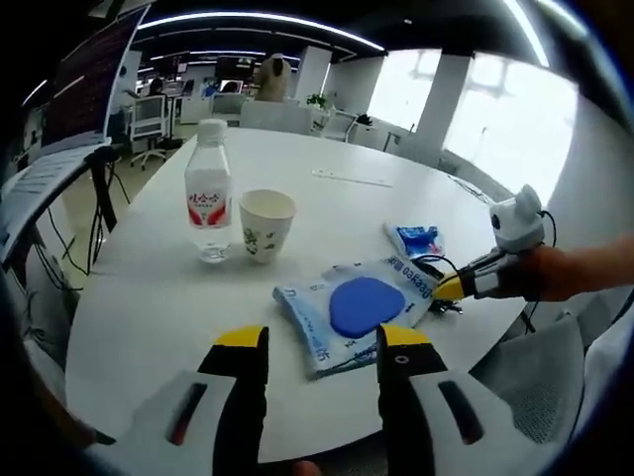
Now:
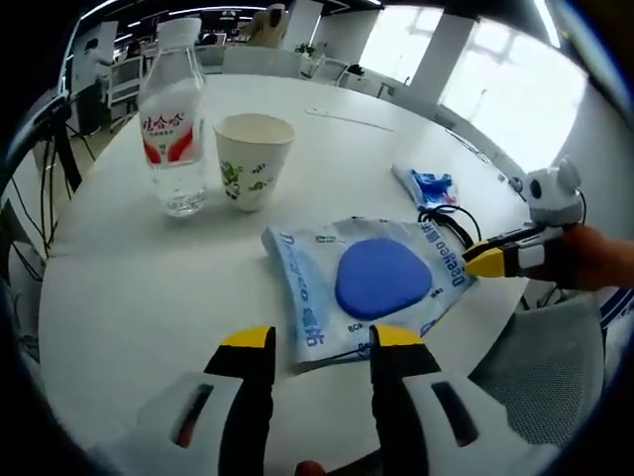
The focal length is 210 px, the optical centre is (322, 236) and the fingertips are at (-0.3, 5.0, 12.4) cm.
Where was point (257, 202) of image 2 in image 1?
[269, 257]
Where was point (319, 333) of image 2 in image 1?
[325, 352]
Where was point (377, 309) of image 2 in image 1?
[363, 329]
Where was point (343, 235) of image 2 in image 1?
[333, 280]
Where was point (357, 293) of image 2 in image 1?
[346, 319]
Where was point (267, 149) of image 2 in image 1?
[277, 222]
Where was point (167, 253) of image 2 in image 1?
[199, 289]
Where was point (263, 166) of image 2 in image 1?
[273, 233]
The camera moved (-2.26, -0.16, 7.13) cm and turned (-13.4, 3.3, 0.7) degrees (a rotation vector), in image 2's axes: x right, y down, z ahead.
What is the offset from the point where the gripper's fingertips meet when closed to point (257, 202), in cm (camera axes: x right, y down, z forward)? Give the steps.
Same point in image 1: (269, 257)
Lens distortion: small
With the camera's turn undone = (269, 257) rotated by (13.4, -3.3, -0.7) degrees = (256, 208)
Shift in y = 208 − 202 = 6 px, too small to triangulate
Estimated depth ≈ 19.3 cm
Right of the camera ≈ -6.3 cm
Down from the camera ≈ -3.3 cm
Offset = (right, down, depth) − fingertips = (-6.3, -3.3, 19.3) − (-0.3, 5.0, 12.4) = (-6.0, -8.3, 6.9) cm
Between the fingers? no
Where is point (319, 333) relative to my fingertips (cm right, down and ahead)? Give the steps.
Same point in image 1: (325, 352)
Lens distortion: too large to triangulate
Estimated depth ≈ 13.4 cm
Right of the camera ≈ -0.2 cm
Down from the camera ≈ 6.7 cm
Offset = (right, down, depth) − fingertips = (-0.2, 6.7, 13.4) − (-0.3, 5.0, 12.4) = (0.1, 1.7, 1.0) cm
Between the fingers? maybe
